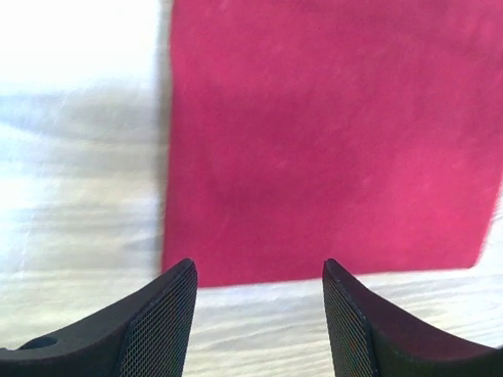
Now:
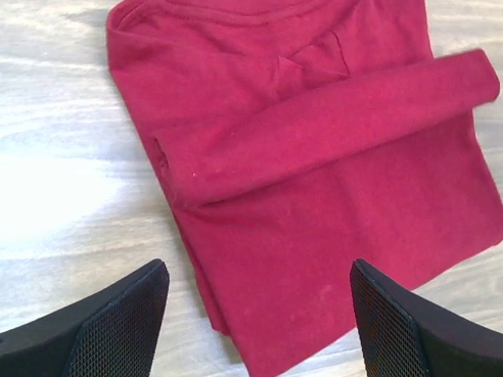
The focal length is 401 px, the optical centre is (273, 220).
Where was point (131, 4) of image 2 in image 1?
out of view
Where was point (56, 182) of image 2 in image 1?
out of view
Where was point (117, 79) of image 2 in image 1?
out of view
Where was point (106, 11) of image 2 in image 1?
out of view
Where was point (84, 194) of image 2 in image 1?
out of view
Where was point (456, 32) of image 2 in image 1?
out of view
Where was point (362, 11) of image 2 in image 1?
out of view
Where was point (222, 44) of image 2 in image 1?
out of view
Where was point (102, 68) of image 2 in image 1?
out of view
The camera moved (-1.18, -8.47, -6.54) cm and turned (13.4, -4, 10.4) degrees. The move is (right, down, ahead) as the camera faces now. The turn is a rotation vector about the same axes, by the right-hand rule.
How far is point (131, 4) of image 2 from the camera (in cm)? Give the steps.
Same point in image 1: out of view, so can't triangulate
Depth ~ 24.4 cm
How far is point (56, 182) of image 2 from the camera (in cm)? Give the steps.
Same point in image 1: out of view, so can't triangulate
Depth ~ 23.6 cm
